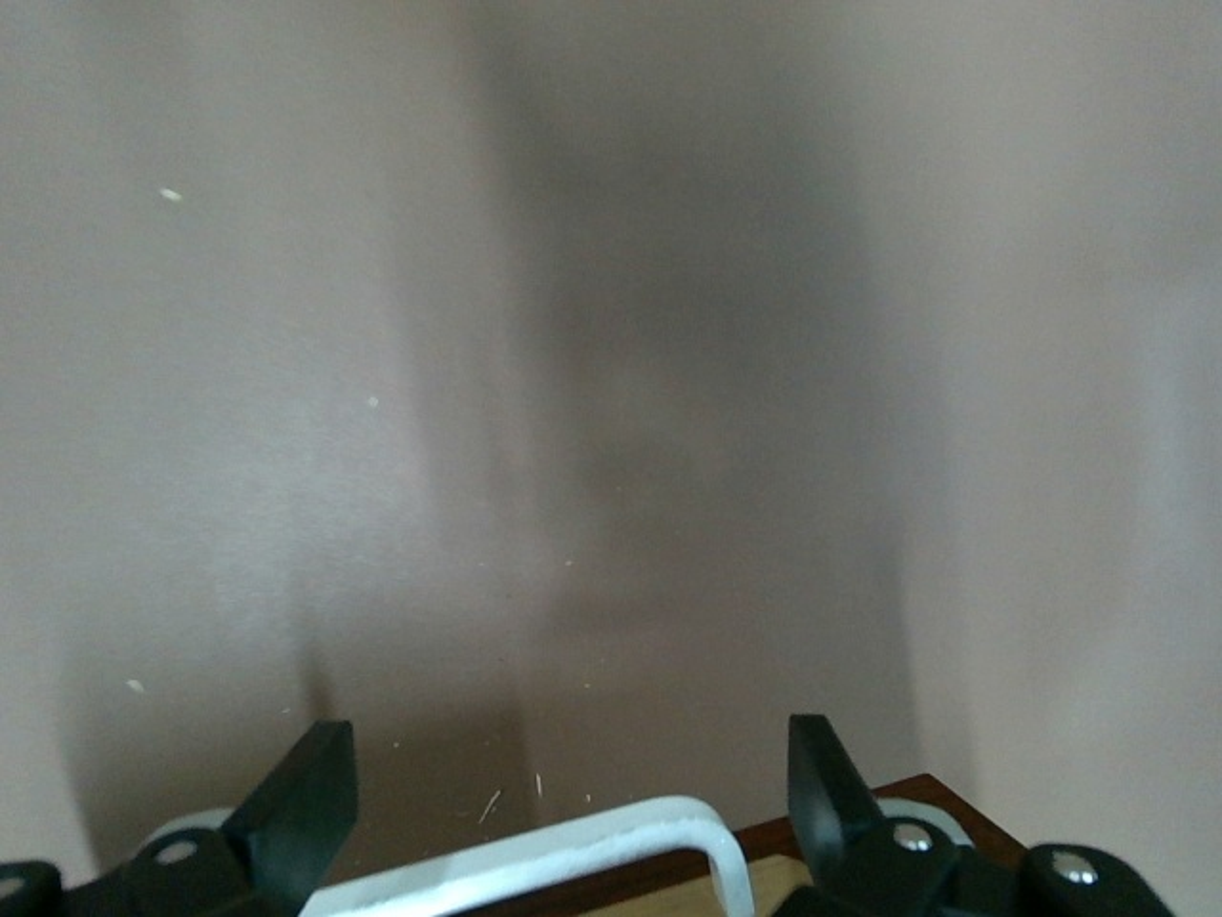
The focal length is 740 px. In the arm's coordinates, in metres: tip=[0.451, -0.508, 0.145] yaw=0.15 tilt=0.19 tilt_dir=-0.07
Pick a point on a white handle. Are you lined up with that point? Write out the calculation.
White handle: at (485, 874)
Going straight down, the gripper lands at: (525, 568)
Error right in the image ≈ -0.019 m
Error up in the image ≈ -0.034 m
Image right, in the arm's axes = (cos(yaw), sin(yaw)) = (cos(0.15), sin(0.15)) = (0.989, 0.149)
Image up, in the arm's axes = (-sin(yaw), cos(yaw)) = (-0.149, 0.989)
Move = error right * image right + error up * image up = -0.019 * (0.989, 0.149) + (-0.034) * (-0.149, 0.989) = (-0.014, -0.036) m
Goal = tip + move = (0.451, -0.508) + (-0.014, -0.036) = (0.437, -0.544) m
Distance to move = sqrt((-0.014)^2 + (-0.036)^2) = 0.039 m
Lined up (within 0.02 m)? 0.039 >= 0.02, so no
